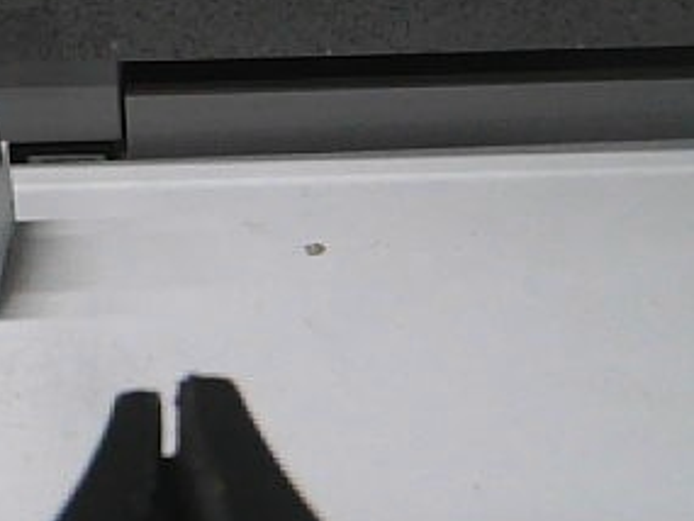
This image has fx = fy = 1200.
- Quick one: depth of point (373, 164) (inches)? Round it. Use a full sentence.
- Relative to the camera, point (373, 164) sits at a depth of 23 inches.
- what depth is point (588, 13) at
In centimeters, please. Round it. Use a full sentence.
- Seen from the camera, point (588, 13) lies at a depth of 56 centimeters.
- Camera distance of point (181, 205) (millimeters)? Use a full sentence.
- The z-distance from the camera to point (181, 205) is 547 millimeters.
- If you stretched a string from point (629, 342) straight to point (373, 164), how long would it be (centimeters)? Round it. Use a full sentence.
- The distance of point (629, 342) from point (373, 164) is about 17 centimeters.
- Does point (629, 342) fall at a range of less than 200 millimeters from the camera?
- No
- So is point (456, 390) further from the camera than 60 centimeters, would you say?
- No
